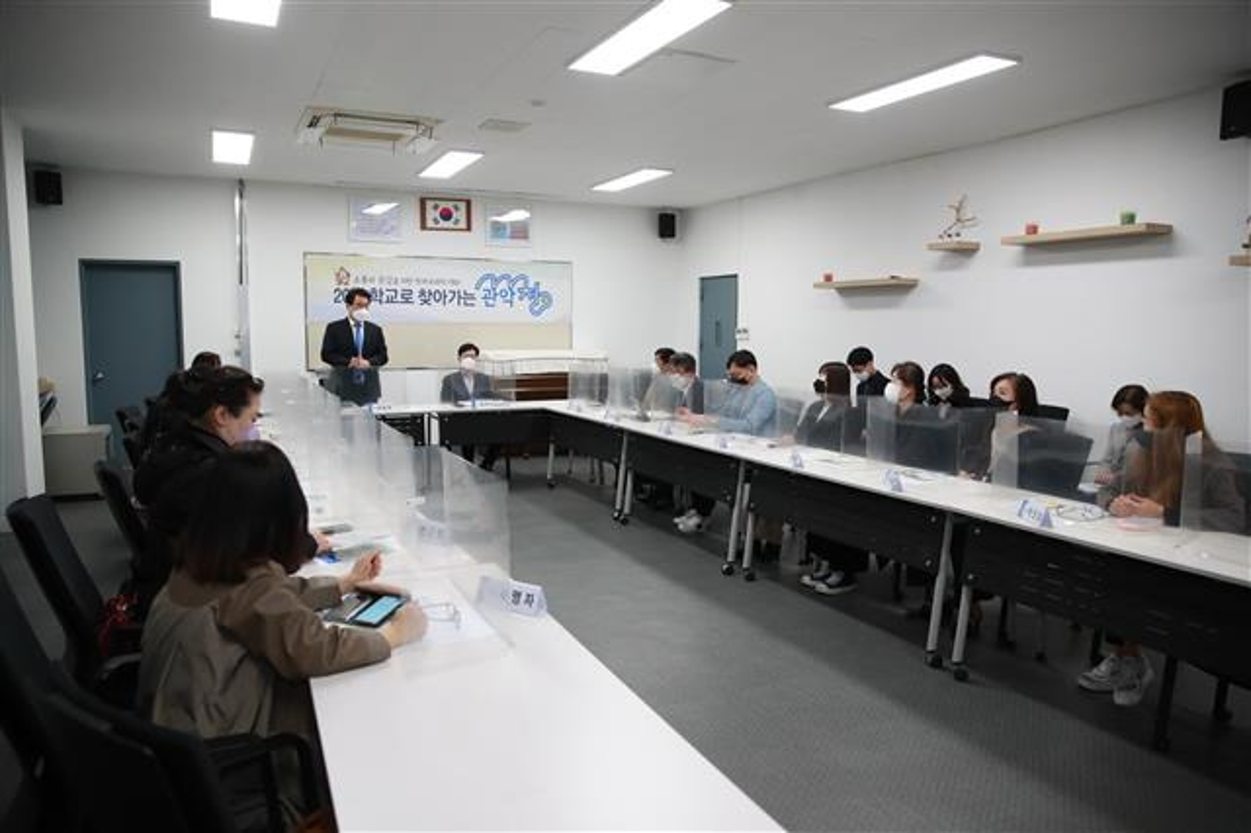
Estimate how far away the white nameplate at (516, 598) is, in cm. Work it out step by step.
Endpoints: (477, 589), (546, 601)
True size ≈ 17.6 cm
Apparent size = √((546 − 477)² + (601 − 589)²) = 70 px
Focal length ≈ 840 px
Depth = focal length × true size / apparent size = 840 × 17.6 / 70 = 211.2 cm
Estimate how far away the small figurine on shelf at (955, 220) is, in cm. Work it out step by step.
Endpoints: (965, 194), (949, 240)
True size ≈ 36.8 cm
Apparent size = √((965 − 949)² + (240 − 194)²) = 49 px
Depth = focal length × true size / apparent size = 840 × 36.8 / 49 = 630.9 cm
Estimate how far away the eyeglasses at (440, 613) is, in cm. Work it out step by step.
Endpoints: (422, 606), (461, 615)
True size ≈ 10.1 cm
Apparent size = √((461 − 422)² + (615 − 606)²) = 40 px
Depth = focal length × true size / apparent size = 840 × 10.1 / 40 = 212.1 cm
